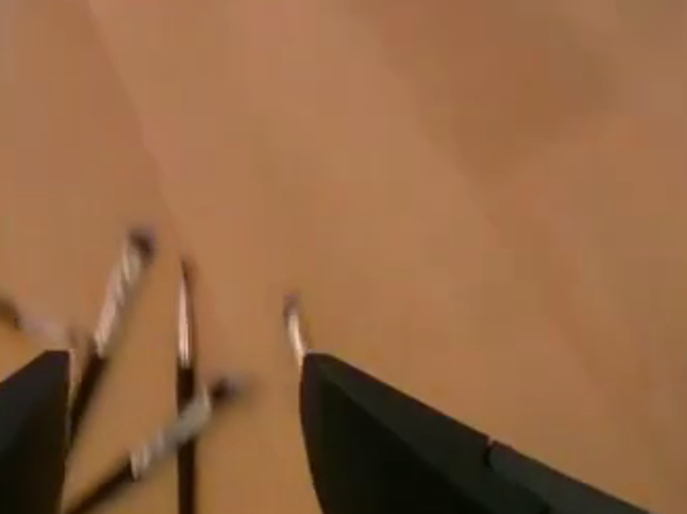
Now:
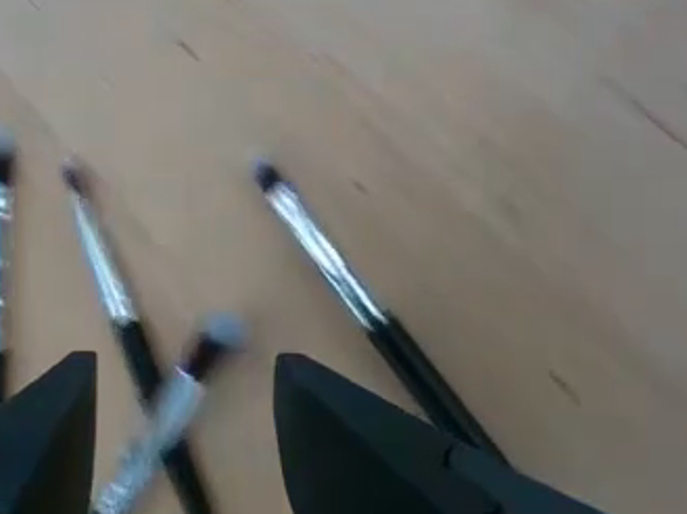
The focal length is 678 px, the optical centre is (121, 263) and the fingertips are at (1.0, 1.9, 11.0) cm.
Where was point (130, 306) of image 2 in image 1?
[190, 354]
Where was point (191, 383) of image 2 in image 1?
[207, 404]
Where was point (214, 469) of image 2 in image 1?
[204, 470]
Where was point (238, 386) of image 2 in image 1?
[233, 417]
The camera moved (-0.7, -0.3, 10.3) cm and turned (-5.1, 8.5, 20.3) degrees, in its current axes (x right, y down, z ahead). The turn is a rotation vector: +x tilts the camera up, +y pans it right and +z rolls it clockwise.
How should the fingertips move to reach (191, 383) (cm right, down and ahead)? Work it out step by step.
Same point in image 1: (207, 404)
Lens distortion: small
Without the rotation = (207, 404) rotated by (5.1, -8.5, -20.3) degrees = (139, 322)
Disparity in y = 322 − 383 = -61 px
Pixels from centre = 322 − 263 = 59 px
Depth = (focal length × move down − pixels from centre × move ahead) / disparity = (678 × (-0.3) − 59 × 10.3) / (-61) = (-203.4 − 607.7) / (-61) = -811.1 / (-61) = 13.3 cm
Right of the camera = (x − centre x) × depth / focal length = (191 − 121) × 13.3 / 678 = 1.4 cm
Down from the camera = (y − centre y) × depth / focal length = (383 − 263) × 13.3 / 678 = 2.4 cm
Offset = (right, down, depth) − fingertips = (1.4, 2.4, 13.3) − (1.0, 1.9, 11.0) = (0.4, 0.5, 2.3) cm
Between the fingers? no
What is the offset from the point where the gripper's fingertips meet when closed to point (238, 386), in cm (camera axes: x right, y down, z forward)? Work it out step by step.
Same point in image 1: (233, 417)
Lens distortion: small
Without the rotation = (233, 417) rotated by (5.1, -8.5, -20.3) degrees = (167, 324)
Disparity in x = 167 − 238 = -71 px
Pixels from centre = 167 − 121 = 46 px
Depth = (focal length × move right − pixels from centre × move ahead) / disparity = (678 × (-0.7) − 46 × 10.3) / (-71) = (-474.6 − 473.8) / (-71) = -948.4 / (-71) = 13.4 cm
Right of the camera = (x − centre x) × depth / focal length = (238 − 121) × 13.4 / 678 = 2.3 cm
Down from the camera = (y − centre y) × depth / focal length = (386 − 263) × 13.4 / 678 = 2.4 cm
Offset = (right, down, depth) − fingertips = (2.3, 2.4, 13.4) − (1.0, 1.9, 11.0) = (1.3, 0.5, 2.4) cm
Between the fingers? no
